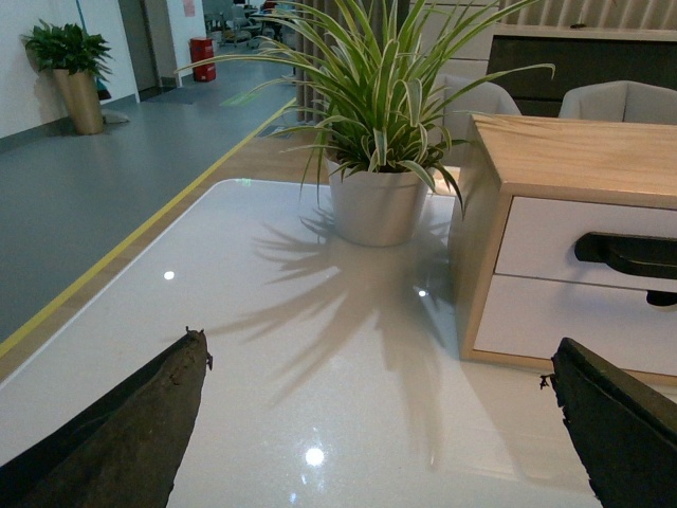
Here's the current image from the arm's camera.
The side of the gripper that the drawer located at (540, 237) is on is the right.
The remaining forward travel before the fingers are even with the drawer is two hundred fifty-three millimetres.
